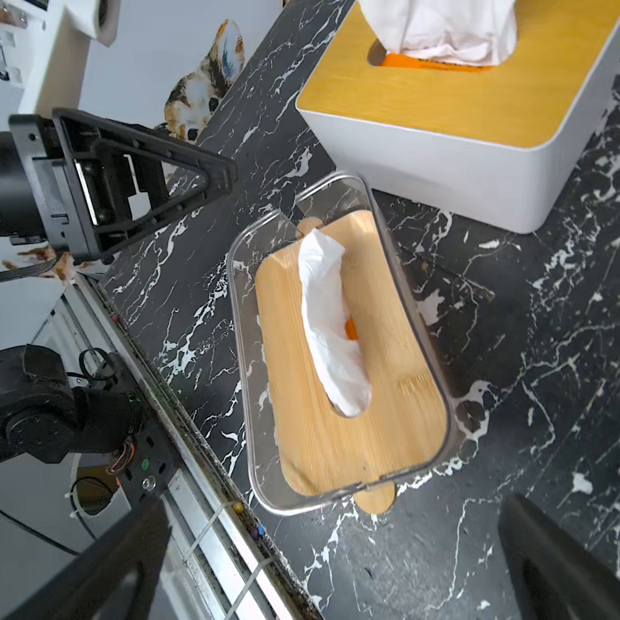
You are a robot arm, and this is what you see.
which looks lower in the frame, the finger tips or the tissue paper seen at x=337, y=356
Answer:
The finger tips
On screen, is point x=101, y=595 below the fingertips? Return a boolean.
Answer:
True
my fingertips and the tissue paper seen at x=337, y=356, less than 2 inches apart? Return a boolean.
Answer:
False
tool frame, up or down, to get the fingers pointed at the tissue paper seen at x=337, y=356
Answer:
Down
